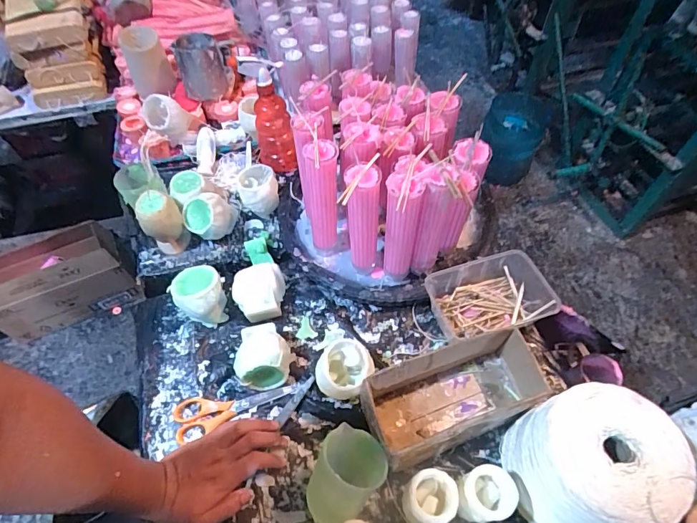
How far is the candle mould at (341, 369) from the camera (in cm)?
57.6
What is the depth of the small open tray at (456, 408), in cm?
54.6
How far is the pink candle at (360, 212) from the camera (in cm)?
61.4
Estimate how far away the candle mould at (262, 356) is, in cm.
60.1
